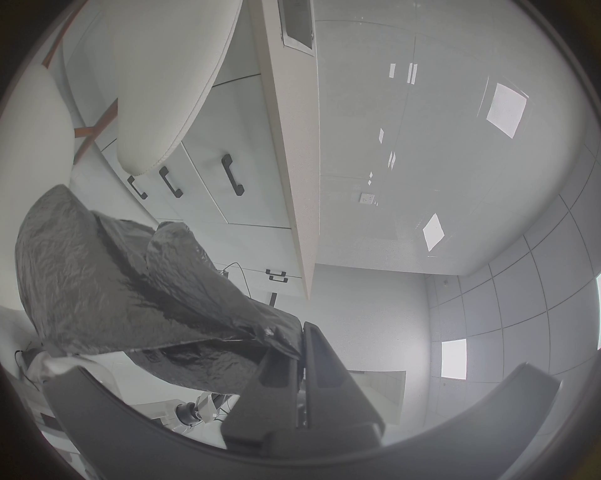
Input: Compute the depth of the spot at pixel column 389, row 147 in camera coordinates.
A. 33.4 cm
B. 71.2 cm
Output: B. 71.2 cm
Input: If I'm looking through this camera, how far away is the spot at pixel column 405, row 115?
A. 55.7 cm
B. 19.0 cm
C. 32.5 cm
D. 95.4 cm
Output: A. 55.7 cm
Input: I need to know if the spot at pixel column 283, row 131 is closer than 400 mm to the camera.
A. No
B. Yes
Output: B. Yes
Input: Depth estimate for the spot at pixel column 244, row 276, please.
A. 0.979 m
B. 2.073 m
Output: A. 0.979 m
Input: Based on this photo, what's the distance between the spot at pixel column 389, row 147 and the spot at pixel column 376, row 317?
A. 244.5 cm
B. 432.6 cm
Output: A. 244.5 cm
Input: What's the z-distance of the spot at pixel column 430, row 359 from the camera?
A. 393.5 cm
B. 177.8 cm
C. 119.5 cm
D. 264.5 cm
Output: B. 177.8 cm
